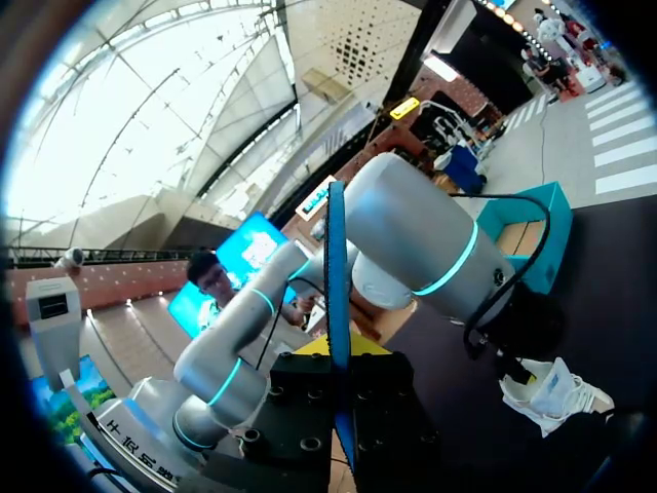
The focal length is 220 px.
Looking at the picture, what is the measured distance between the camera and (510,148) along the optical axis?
2863 millimetres

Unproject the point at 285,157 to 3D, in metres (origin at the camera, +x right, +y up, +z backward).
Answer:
(-1.757, 2.935, -6.066)

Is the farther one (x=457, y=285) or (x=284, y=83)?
(x=284, y=83)

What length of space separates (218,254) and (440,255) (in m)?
1.53

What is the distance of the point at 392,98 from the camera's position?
555.6 cm

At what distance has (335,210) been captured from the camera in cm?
10.9

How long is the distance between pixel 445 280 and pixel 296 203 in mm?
7285

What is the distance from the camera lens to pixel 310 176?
703.7cm

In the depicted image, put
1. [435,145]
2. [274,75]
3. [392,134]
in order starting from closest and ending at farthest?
[274,75] → [435,145] → [392,134]

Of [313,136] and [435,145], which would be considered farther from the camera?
[313,136]

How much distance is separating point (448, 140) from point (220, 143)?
5686mm

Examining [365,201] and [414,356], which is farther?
[414,356]

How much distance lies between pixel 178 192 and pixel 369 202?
5.65 meters

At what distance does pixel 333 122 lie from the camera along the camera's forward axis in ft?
18.95

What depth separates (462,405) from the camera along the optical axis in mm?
365

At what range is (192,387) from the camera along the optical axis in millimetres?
249

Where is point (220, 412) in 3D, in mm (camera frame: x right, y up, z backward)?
(-209, -272, -248)

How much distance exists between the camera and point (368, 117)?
6358 millimetres

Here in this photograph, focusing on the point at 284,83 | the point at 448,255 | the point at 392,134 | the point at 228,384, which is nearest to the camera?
the point at 448,255

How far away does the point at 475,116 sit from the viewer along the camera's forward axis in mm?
4505

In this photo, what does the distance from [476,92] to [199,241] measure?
933.5 cm

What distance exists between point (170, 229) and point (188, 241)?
0.76 metres

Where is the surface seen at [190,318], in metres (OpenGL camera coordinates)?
(-1.057, -0.459, -1.179)
